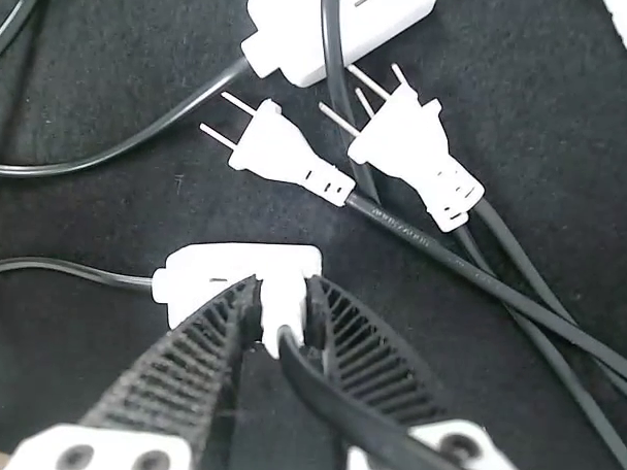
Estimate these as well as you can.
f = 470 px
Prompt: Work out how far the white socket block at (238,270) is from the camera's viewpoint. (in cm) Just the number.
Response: 14.1

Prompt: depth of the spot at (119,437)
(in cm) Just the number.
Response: 7.7

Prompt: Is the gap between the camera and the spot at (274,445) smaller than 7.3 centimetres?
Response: nope

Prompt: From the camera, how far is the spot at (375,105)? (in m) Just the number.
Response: 0.150

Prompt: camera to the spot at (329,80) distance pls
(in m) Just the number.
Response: 0.134

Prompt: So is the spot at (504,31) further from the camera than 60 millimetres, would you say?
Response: yep

